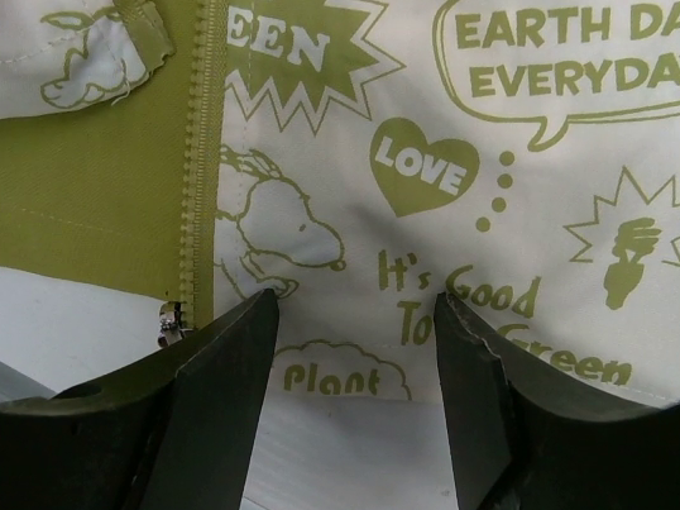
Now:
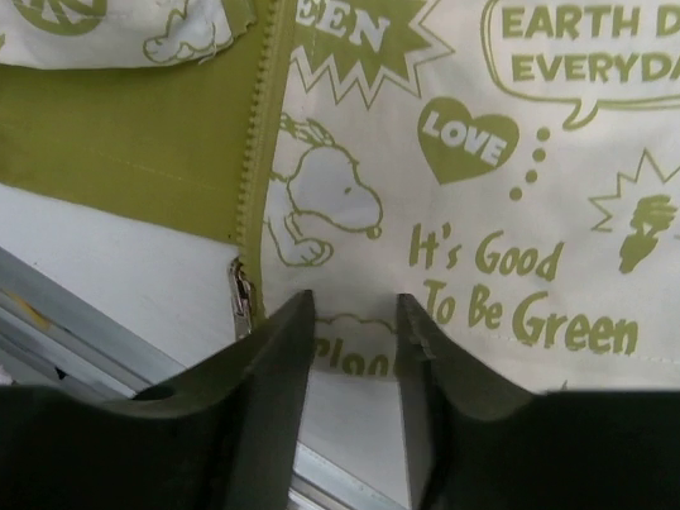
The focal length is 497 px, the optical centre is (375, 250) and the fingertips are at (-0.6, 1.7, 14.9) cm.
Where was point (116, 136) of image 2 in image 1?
[34, 188]
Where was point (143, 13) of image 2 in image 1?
[33, 55]
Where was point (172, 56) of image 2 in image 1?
[79, 99]
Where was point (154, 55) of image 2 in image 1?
[57, 100]
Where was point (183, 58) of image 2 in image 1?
[93, 101]
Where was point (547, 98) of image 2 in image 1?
[509, 117]
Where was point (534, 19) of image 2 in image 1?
[491, 26]
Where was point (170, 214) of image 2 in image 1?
[99, 271]
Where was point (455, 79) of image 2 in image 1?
[408, 97]
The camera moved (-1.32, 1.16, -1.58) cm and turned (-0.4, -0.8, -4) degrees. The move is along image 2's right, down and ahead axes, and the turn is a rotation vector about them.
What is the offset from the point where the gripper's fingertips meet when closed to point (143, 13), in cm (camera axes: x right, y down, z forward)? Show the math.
Same point in image 1: (33, 55)
Lens distortion: small
Corrected for the turn = (33, 55) rotated by (0.4, 0.8, 4) degrees = (57, 30)
Shift in x = 57 - 143 = -86 px
Pixels from centre = 57 - 375 = -318 px
Depth = (focal length · move right - pixels from centre · move ahead) / shift = (497 · (-1.32) - (-318) · (-1.58)) / (-86) = (-656.04 - 502.44) / (-86) = -1158.48 / (-86) = 13.5 cm
Right of the camera = (x - centre x) · depth / focal length = (143 - 375) · 13.5 / 497 = -6.3 cm
Down from the camera = (y - centre y) · depth / focal length = (13 - 250) · 13.5 / 497 = -6.4 cm
From the fingertips = (right, down, depth) - fingertips = (-6.3, -6.4, 13.5) - (-0.6, 1.7, 14.9) = (-5.7, -8.1, -1.4) cm
Between the fingers? no
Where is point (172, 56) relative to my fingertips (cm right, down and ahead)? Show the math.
Same point in image 1: (79, 99)
Lens distortion: small
Corrected for the turn = (79, 99) rotated by (0.4, 0.8, 4) degrees = (99, 76)
Shift in x = 99 - 172 = -73 px
Pixels from centre = 99 - 375 = -276 px
Depth = (focal length · move right - pixels from centre · move ahead) / shift = (497 · (-1.32) - (-276) · (-1.58)) / (-73) = (-656.04 - 436.08) / (-73) = -1092.12 / (-73) = 15.0 cm
Right of the camera = (x - centre x) · depth / focal length = (172 - 375) · 15.0 / 497 = -6.1 cm
Down from the camera = (y - centre y) · depth / focal length = (56 - 250) · 15.0 / 497 = -5.9 cm
From the fingertips = (right, down, depth) - fingertips = (-6.1, -5.9, 15.0) - (-0.6, 1.7, 14.9) = (-5.5, -7.6, 0.1) cm
Between the fingers? no
